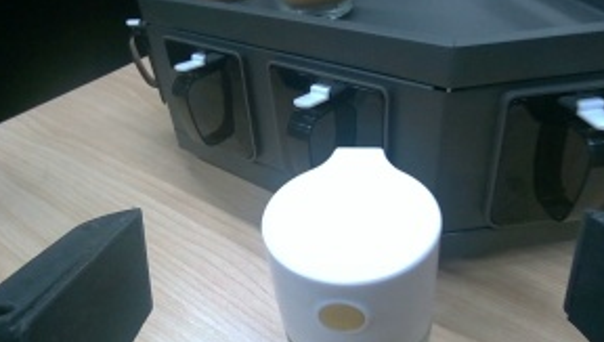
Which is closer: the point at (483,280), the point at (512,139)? The point at (512,139).
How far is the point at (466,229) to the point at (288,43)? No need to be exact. About 16 cm.
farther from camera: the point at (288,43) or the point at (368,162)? The point at (288,43).
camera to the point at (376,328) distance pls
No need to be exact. About 15 cm.
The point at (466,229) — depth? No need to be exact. About 28 cm.
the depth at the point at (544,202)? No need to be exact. About 26 cm.
